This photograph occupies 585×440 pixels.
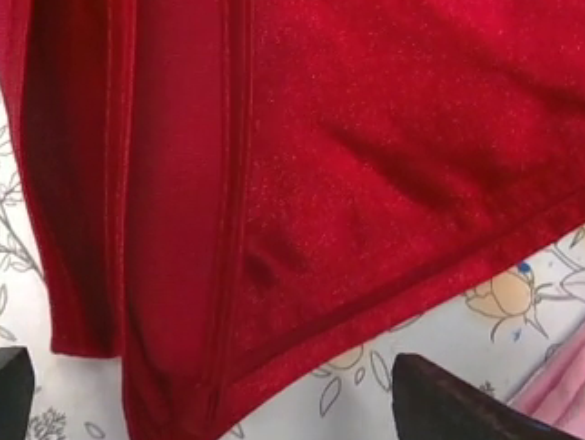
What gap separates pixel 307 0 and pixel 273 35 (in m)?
0.01

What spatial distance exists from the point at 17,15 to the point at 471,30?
110 mm

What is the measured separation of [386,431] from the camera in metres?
0.18

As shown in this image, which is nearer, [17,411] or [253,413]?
[17,411]

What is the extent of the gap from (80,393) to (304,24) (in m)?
0.11

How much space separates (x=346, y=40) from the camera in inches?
7.08

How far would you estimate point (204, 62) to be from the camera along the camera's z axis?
174 mm

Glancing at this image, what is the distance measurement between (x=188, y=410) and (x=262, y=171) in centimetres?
6.1

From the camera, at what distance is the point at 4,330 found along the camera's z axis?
0.17 m

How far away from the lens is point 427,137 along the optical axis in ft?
0.60

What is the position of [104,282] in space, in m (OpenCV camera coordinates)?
(-0.045, 0.015, 0.168)

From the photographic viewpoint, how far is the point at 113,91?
0.558 feet

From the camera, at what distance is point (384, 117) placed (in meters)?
0.18

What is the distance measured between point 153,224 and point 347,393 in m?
0.07

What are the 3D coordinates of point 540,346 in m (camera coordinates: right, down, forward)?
(0.064, 0.033, 0.191)

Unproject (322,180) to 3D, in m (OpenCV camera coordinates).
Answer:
(0.007, -0.009, 0.178)

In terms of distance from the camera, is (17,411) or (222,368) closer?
(17,411)

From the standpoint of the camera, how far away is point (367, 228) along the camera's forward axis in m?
0.18

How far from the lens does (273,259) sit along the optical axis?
6.89 inches

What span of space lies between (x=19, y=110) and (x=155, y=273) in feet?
0.17
